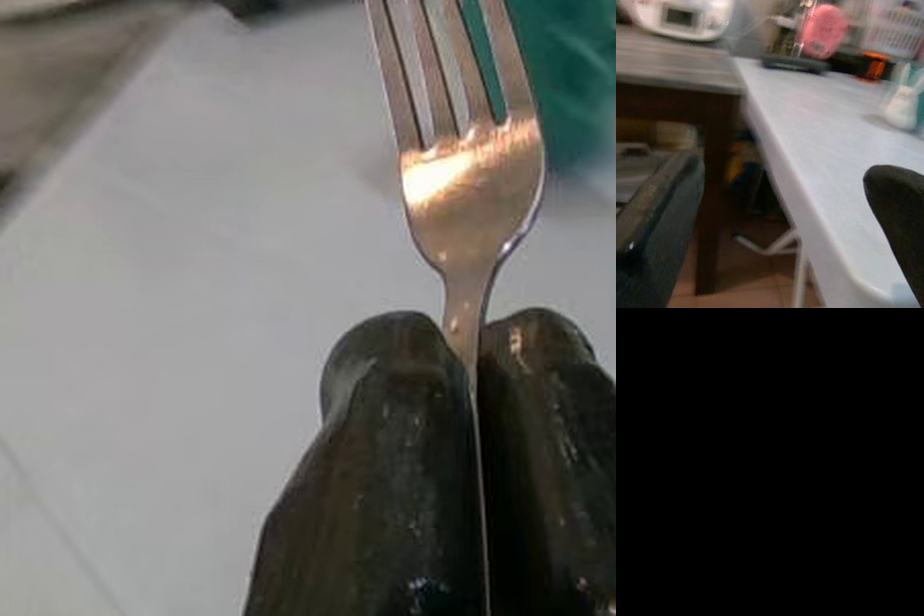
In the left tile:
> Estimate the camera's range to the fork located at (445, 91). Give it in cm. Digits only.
12.3
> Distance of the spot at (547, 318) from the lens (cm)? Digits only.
8.9
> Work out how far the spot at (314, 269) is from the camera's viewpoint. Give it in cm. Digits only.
28.9
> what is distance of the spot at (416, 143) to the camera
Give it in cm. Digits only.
12.3
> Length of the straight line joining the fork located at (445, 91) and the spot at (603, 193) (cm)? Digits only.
18.2
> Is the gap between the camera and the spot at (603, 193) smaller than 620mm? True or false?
True.
